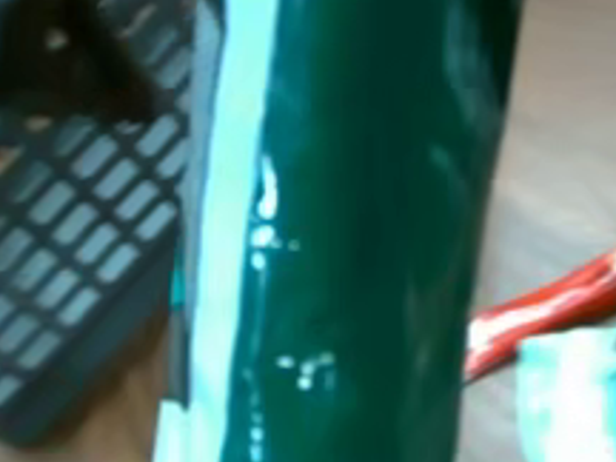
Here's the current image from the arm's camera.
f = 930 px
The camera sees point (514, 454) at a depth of 42.2 centimetres.
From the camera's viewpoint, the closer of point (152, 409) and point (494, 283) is point (494, 283).
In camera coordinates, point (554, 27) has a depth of 58.4 centimetres.
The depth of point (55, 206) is 52.3 centimetres.
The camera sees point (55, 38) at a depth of 27.5 centimetres.
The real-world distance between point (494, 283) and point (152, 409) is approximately 22.0 centimetres.
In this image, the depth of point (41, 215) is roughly 52.0 centimetres.
